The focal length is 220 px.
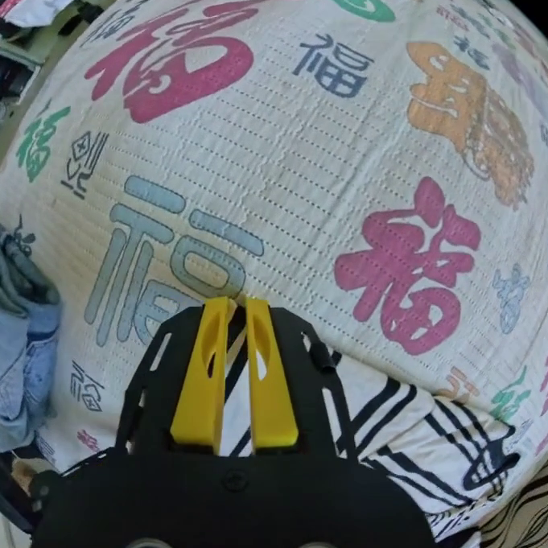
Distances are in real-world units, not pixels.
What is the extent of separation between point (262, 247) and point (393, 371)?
0.134 m

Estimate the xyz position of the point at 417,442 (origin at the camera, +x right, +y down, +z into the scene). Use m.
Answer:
(0.145, 0.150, 0.154)

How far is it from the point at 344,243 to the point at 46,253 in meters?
0.275

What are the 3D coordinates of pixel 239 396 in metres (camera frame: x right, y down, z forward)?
(-0.026, 0.096, 0.159)

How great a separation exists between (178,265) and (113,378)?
133 mm

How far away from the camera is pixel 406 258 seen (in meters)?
0.144

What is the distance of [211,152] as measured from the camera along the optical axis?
0.142 meters

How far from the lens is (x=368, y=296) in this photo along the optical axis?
0.148 metres

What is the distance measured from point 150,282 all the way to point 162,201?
61 mm

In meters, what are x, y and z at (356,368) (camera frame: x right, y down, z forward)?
(0.063, 0.067, 0.152)

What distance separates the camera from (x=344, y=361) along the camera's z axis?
0.499 feet

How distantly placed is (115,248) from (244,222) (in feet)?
0.348

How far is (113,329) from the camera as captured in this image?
0.519ft

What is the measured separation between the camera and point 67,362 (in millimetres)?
164

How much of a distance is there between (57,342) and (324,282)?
27.1 cm

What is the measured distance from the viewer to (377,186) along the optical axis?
141mm

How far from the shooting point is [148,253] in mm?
151

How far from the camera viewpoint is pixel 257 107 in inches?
5.43
